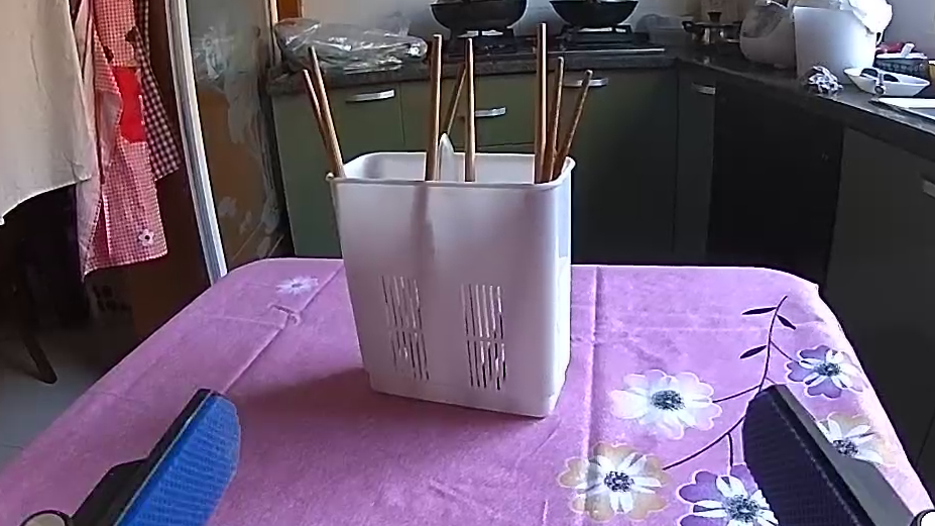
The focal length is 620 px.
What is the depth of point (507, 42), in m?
2.058
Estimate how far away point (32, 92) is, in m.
1.080
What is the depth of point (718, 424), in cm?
36.3
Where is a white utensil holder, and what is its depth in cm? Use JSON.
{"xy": [457, 274], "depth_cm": 36.3}
